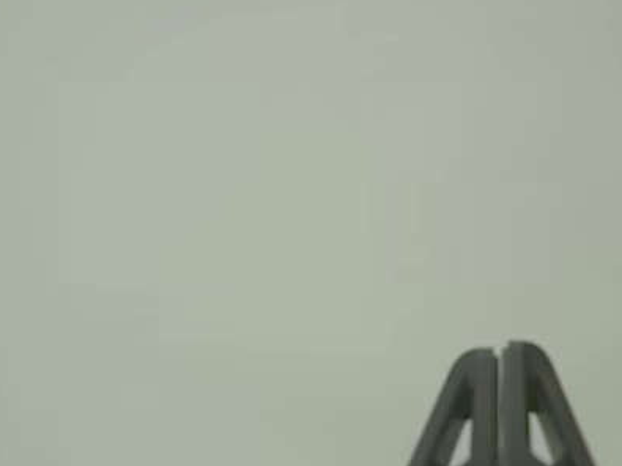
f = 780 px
Measured in 3D, the distance from the surface at [373, 81] to the surface at [385, 49] is 0.9 inches.
From the viewpoint of this photo, the surface at [373, 81] is 21.4 inches away.
The depth at the surface at [137, 66] is 21.8 inches.
From the viewpoint of this photo, the surface at [88, 230] is 24.4 inches away.
Between the surface at [385, 49] and the surface at [561, 293], the more distant from the lens is the surface at [561, 293].
The surface at [87, 199] is at a depth of 23.8 inches.
From where the picture was taken, the surface at [70, 336] is about 26.4 inches away.
